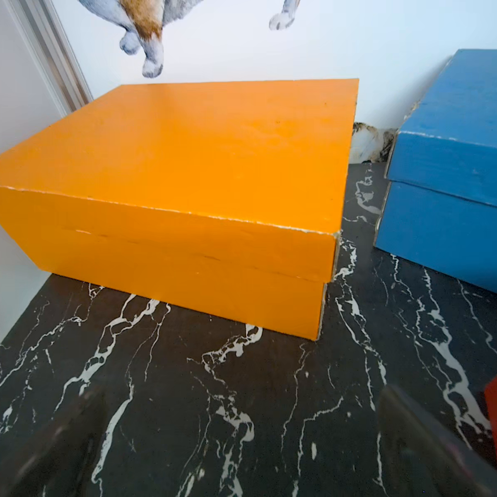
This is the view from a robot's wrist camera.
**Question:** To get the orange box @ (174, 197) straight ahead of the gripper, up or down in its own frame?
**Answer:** Up

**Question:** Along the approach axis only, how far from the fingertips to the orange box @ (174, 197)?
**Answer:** 4.8in

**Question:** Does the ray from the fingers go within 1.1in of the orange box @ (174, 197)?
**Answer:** No

